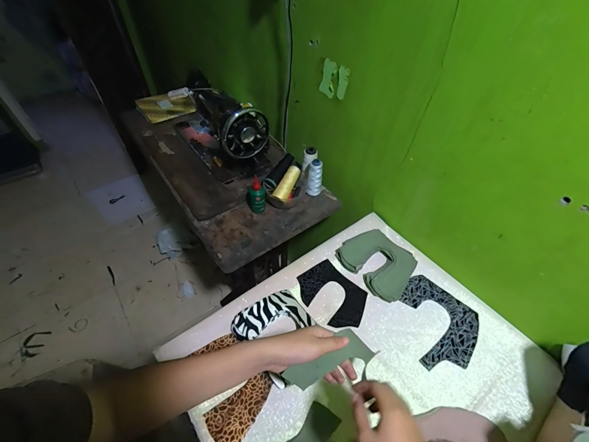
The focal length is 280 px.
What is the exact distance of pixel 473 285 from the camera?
0.627 m

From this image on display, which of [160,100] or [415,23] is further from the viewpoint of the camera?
[160,100]

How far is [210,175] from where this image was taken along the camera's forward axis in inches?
32.82

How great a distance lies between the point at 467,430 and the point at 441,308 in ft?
0.708

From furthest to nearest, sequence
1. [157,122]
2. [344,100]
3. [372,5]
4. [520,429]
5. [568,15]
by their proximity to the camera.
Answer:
[157,122] → [344,100] → [372,5] → [520,429] → [568,15]

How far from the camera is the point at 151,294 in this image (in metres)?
1.361

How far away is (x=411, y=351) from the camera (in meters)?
0.551

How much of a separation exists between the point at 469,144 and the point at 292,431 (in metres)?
0.583

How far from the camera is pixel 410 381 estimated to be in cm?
52.3

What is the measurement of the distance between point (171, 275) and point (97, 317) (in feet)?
1.153

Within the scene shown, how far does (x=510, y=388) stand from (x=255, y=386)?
0.465 metres

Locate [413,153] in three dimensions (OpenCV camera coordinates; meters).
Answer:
(0.257, -0.146, 0.605)

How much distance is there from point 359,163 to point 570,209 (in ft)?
1.424

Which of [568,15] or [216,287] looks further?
[216,287]

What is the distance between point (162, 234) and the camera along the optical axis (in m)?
1.383

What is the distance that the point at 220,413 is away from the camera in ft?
1.571

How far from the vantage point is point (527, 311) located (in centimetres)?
55.5

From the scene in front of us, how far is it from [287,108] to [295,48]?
17.5cm

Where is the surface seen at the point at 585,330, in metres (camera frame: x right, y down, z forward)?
(0.501, 0.189, 0.482)

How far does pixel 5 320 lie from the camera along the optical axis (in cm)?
125.8

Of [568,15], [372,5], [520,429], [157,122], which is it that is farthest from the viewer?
[157,122]

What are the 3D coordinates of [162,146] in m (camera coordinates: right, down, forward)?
(-0.431, -0.244, 0.913)
